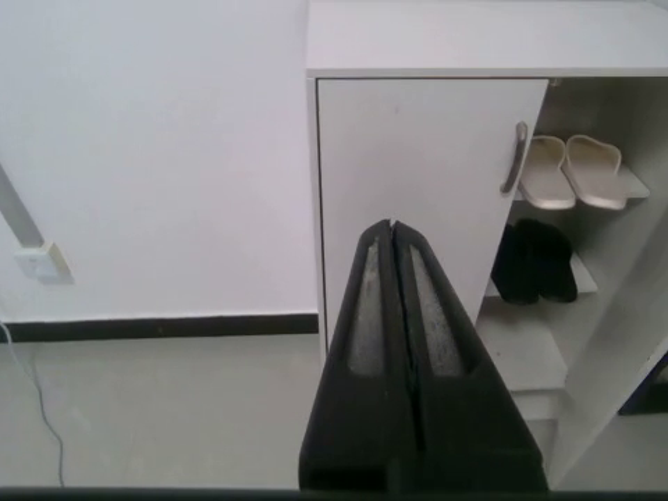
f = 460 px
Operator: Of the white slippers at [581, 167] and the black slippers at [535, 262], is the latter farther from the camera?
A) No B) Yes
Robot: B
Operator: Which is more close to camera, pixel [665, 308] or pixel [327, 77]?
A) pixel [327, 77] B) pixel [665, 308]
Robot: A
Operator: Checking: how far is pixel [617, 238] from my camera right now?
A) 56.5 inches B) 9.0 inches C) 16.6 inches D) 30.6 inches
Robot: D
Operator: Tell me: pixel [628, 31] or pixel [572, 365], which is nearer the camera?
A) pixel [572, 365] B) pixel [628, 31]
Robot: B
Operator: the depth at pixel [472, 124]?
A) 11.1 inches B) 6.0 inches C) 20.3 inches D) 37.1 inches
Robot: C
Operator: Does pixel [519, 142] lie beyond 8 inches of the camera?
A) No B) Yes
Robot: B
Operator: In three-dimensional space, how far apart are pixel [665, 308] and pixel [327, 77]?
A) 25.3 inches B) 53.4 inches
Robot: A
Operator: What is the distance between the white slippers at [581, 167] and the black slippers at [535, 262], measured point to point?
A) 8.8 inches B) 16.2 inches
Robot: A
